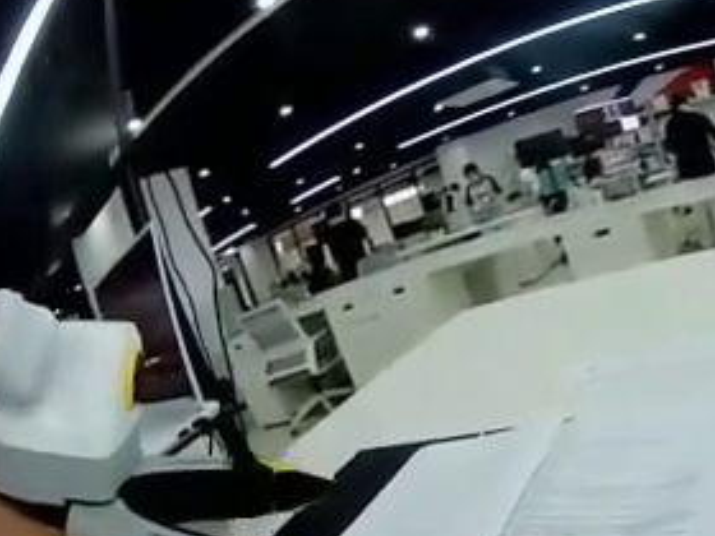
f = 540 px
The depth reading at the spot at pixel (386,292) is 10.0 feet.
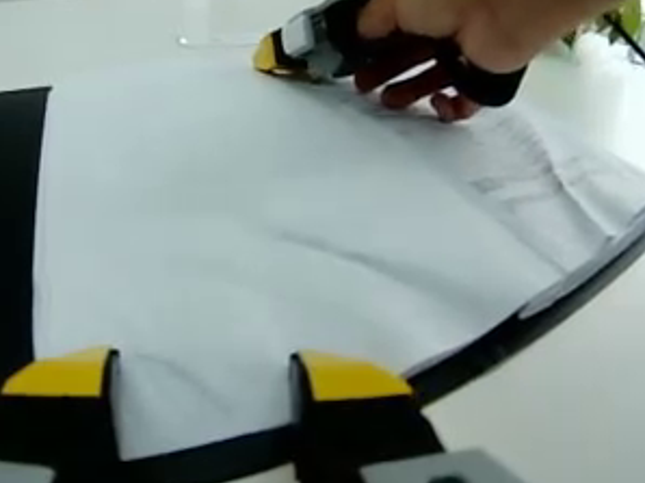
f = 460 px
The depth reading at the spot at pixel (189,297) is 0.5 feet.
